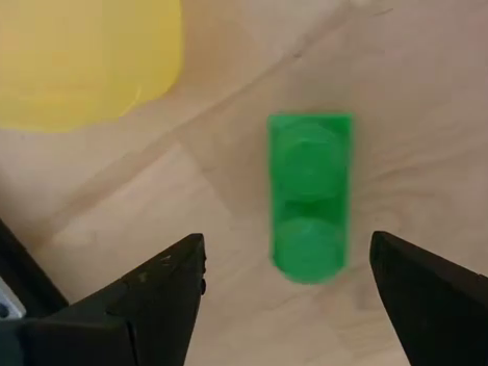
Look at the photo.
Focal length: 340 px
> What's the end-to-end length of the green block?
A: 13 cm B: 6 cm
B
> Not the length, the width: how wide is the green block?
3 cm
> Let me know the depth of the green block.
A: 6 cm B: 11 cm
B
